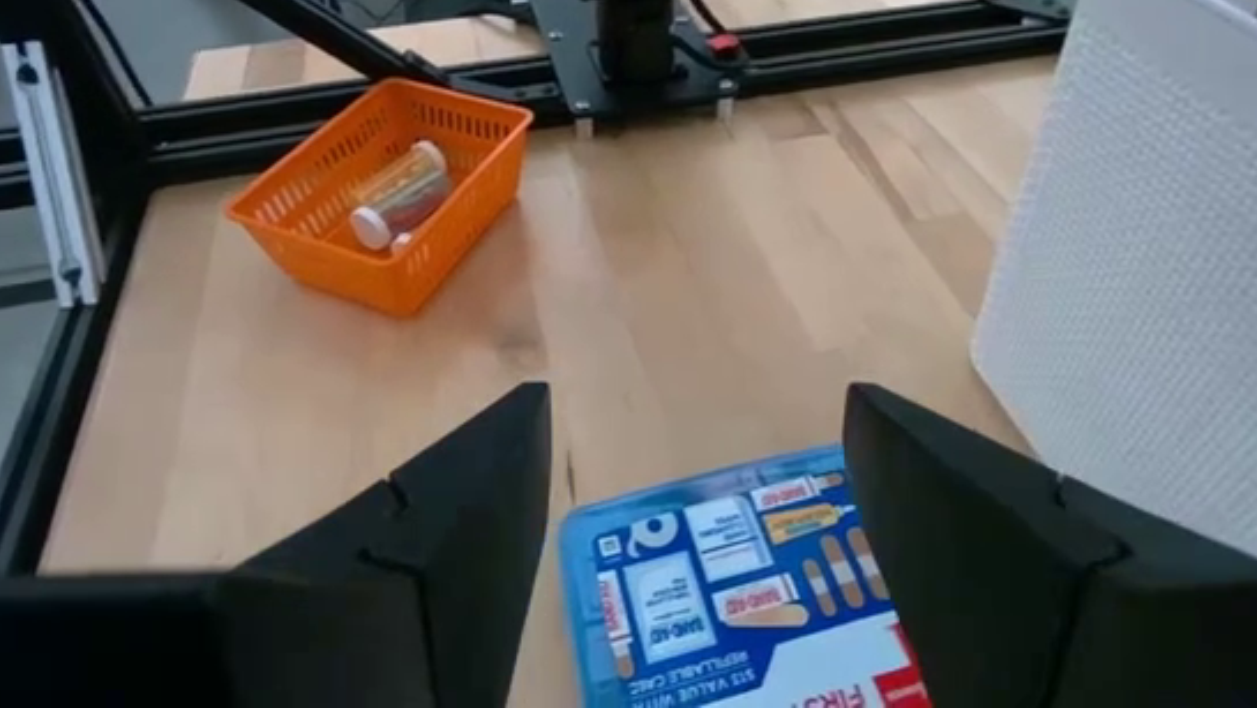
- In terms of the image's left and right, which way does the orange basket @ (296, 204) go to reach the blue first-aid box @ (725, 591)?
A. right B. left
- A
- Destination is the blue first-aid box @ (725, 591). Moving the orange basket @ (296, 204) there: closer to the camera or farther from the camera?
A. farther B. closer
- B
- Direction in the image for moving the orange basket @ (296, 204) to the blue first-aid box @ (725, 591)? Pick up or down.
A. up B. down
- B
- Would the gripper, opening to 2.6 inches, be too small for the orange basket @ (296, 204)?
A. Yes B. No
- A
